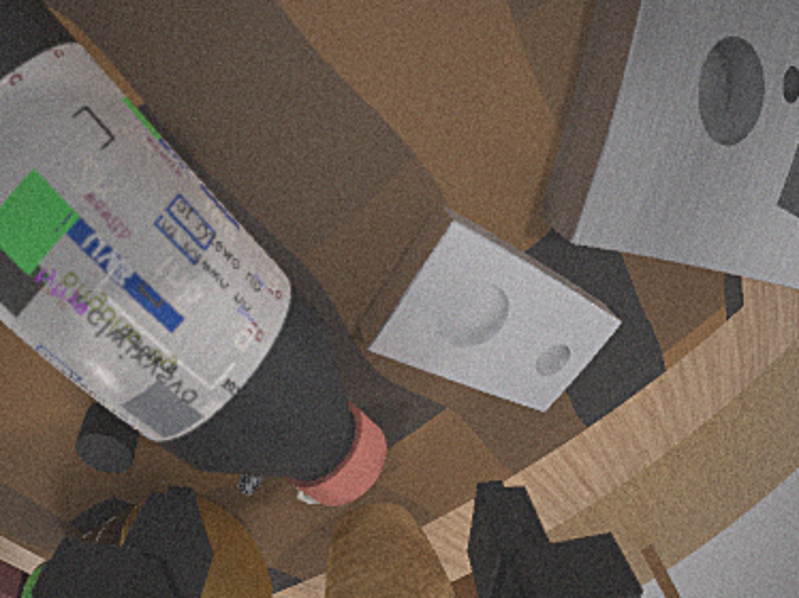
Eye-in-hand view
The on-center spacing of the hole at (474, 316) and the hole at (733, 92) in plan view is 11 cm.
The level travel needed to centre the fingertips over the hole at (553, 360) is 8 cm.
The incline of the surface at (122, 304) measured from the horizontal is 23°.
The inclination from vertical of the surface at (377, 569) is 7°.
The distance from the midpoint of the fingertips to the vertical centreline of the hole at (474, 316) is 6 cm.
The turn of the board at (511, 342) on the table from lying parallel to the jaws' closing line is 32°.
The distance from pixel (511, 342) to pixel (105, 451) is 14 cm.
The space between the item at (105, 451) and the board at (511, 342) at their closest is 8 cm.
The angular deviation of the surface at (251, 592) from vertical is 0°.
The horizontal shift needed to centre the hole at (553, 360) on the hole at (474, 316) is 4 cm.
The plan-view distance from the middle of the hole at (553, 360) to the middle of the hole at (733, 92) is 11 cm.
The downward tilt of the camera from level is 55°.
